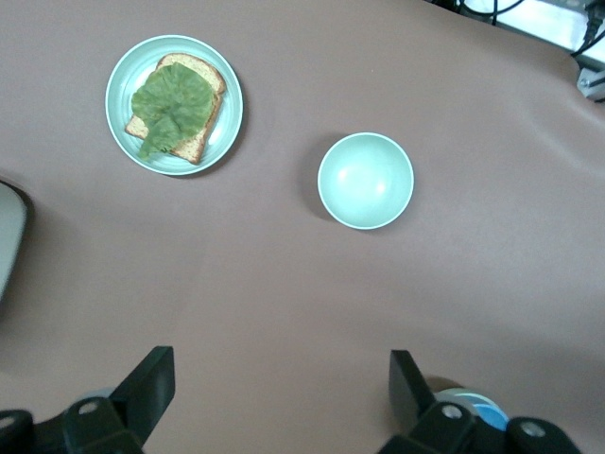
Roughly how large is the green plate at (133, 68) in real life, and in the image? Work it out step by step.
Actual size ≈ 20.1 cm
Edges: (173, 35), (173, 174)
Size in pixels = 174 − 35 = 139 px
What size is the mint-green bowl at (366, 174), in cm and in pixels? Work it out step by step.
Actual size ≈ 13.7 cm
Edges: (332, 214), (400, 146)
Size in pixels = √((400 − 332)² + (214 − 146)²) = 96 px
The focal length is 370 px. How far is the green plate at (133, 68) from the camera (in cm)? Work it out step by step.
Distance = focal length × actual size ÷ size in pixels = 370 × 20.1 ÷ 139 = 53.5 cm
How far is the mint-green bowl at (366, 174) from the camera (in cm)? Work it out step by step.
Distance = focal length × actual size ÷ size in pixels = 370 × 13.7 ÷ 96 = 52.8 cm
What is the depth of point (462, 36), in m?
0.553
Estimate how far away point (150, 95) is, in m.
0.523
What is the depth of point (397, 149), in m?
0.520
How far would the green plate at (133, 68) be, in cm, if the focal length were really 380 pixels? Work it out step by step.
Distance = focal length × actual size ÷ size in pixels = 380 × 20.1 ÷ 139 = 54.9 cm
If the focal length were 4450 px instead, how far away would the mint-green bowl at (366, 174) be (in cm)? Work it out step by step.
Distance = focal length × actual size ÷ size in pixels = 4450 × 13.7 ÷ 96 = 635.1 cm
